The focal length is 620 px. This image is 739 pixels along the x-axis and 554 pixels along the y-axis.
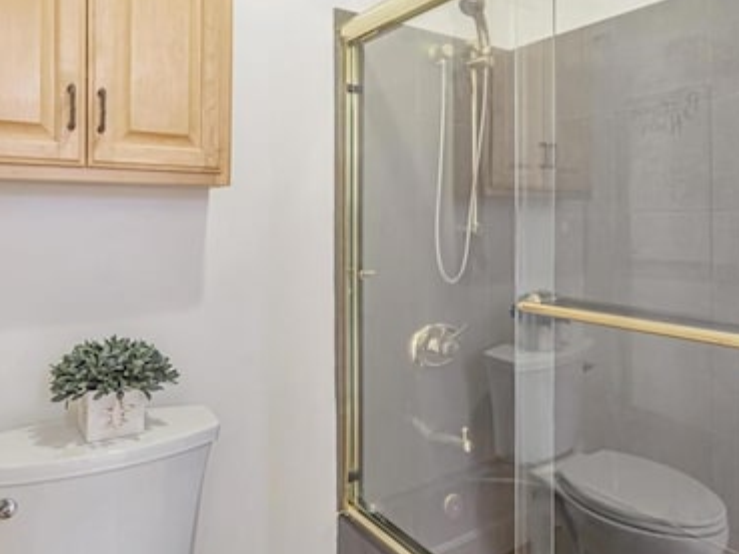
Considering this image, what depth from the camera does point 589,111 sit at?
1.55 metres

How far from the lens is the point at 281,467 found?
186 centimetres

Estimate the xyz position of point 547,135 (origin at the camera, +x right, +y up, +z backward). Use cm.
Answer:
(46, 36, -151)

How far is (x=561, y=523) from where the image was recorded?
5.21ft

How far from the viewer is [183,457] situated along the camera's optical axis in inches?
56.4

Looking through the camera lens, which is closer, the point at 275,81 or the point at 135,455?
the point at 135,455

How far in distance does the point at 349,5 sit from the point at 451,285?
3.02 feet

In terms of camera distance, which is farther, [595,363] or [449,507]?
[449,507]

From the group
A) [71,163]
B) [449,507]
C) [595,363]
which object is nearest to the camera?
[71,163]

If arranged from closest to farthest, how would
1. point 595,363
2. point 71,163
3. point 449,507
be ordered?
point 71,163
point 595,363
point 449,507

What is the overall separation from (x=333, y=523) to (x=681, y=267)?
127 centimetres

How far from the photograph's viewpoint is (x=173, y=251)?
5.40 ft

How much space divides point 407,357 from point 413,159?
0.62 metres

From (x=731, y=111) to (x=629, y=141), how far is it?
0.82 feet

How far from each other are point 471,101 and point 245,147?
0.66 metres

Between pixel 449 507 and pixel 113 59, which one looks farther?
pixel 449 507

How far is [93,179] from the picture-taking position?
140cm

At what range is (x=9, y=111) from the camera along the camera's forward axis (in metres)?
1.29

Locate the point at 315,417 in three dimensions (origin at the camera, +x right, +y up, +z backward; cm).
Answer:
(-15, -41, -191)

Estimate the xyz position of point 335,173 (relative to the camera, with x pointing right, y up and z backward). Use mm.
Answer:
(-96, 316, -1868)

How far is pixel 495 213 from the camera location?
5.78 ft

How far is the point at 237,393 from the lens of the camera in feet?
5.80

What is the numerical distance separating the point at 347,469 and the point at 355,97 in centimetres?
114
